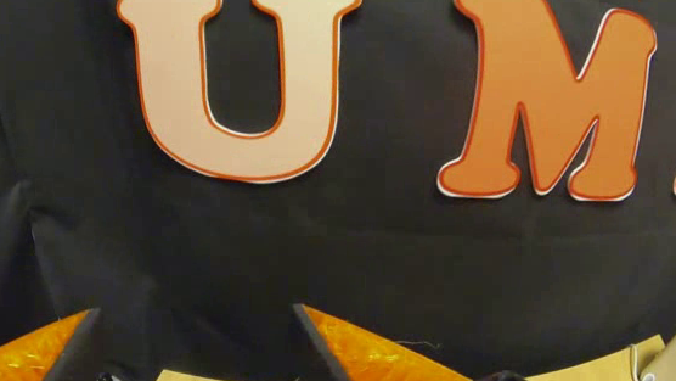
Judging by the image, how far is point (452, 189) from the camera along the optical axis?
1.651ft

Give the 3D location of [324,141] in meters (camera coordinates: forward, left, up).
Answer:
(0.495, 0.017, 0.070)

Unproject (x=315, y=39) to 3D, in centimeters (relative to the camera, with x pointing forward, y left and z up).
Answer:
(44.0, 1.7, 20.4)

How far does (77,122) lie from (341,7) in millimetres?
467

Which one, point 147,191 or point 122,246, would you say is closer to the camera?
point 147,191

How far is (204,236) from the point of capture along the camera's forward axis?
582 millimetres

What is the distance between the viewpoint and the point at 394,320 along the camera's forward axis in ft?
1.983

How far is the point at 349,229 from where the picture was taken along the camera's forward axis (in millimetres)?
544

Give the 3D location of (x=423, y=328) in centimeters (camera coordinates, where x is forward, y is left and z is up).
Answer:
(60.4, -15.9, -25.2)

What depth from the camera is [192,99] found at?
1.598 feet

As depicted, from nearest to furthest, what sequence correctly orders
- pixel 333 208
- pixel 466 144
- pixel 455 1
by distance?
pixel 455 1
pixel 466 144
pixel 333 208

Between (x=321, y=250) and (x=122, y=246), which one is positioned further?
(x=122, y=246)

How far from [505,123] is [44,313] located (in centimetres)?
90.5

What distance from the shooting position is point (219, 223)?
0.568m

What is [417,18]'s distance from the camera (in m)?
0.422

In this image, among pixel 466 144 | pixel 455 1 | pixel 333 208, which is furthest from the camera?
pixel 333 208

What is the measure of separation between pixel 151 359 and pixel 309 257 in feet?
1.833

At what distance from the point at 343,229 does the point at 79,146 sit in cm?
46.0

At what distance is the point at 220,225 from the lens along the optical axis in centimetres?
56.8

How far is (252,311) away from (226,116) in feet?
1.236

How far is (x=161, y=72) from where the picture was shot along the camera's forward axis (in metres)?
0.473

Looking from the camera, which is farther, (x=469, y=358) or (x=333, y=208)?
(x=469, y=358)

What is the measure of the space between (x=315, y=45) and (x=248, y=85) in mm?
106
